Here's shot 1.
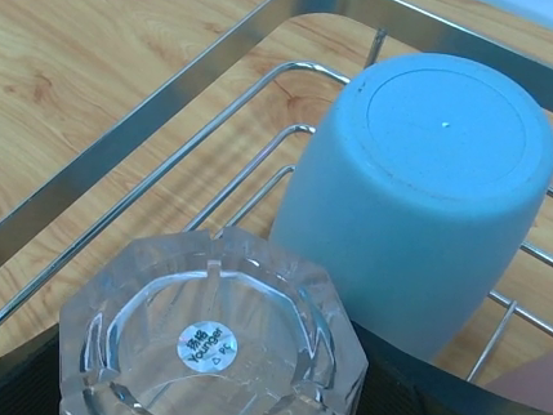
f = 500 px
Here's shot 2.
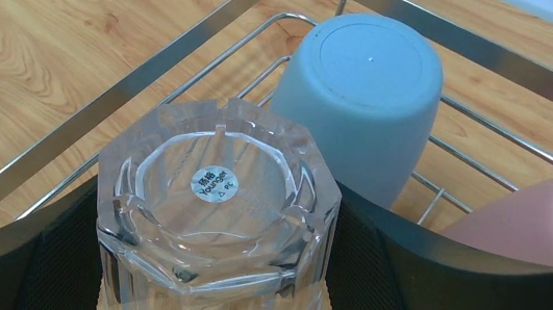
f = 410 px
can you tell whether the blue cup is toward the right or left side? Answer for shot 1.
right
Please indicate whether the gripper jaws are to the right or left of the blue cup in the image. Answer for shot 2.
left
